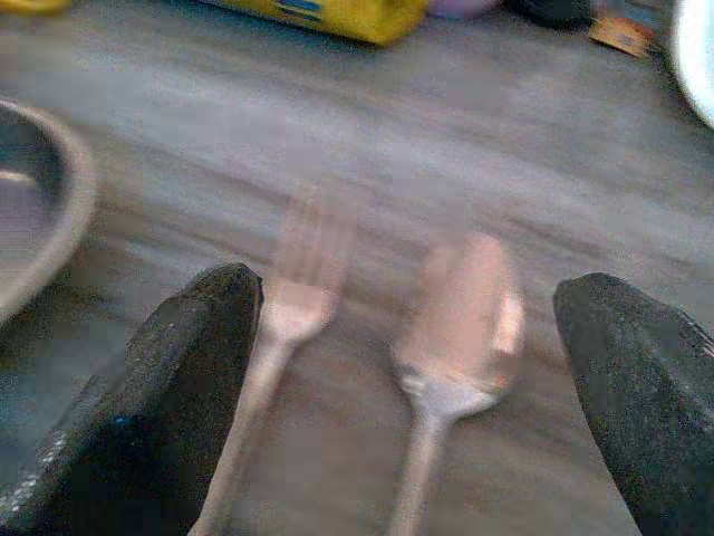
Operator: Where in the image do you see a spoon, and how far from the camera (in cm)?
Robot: <452, 346>, 14 centimetres
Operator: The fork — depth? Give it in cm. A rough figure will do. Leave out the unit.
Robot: 15
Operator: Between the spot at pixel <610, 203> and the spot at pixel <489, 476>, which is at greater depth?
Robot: spot at pixel <610, 203>
